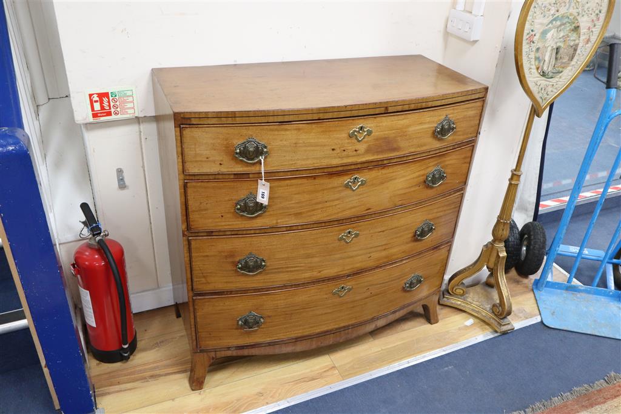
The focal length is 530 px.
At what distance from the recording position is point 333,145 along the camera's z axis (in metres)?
1.65

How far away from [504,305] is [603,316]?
1.80ft

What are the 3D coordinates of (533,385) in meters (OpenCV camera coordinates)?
(0.92, 0.74, 2.20)

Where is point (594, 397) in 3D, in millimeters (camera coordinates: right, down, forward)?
(1151, 771, 2160)

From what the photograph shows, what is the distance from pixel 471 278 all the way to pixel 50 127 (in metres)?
2.06

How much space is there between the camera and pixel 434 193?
6.55 ft

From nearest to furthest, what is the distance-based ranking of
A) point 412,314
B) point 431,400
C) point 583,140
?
point 431,400, point 412,314, point 583,140

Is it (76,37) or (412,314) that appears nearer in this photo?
(76,37)

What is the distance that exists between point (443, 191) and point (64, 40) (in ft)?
4.67

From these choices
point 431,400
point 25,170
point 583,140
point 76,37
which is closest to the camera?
point 25,170

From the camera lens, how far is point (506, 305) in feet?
7.95

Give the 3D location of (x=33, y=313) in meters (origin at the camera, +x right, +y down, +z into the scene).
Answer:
(-0.86, 0.33, 1.65)

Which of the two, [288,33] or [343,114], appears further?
[288,33]

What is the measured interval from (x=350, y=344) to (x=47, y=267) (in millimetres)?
1279

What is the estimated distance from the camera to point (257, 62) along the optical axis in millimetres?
1998

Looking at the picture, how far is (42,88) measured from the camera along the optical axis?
6.79 ft

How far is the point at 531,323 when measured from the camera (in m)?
2.52

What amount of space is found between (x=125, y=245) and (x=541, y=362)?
185 cm

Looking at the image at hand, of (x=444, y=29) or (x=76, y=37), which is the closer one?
(x=76, y=37)

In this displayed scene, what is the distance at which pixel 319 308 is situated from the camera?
2.00m

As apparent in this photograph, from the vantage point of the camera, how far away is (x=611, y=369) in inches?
90.4

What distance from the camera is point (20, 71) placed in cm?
184

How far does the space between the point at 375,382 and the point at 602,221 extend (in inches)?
82.4
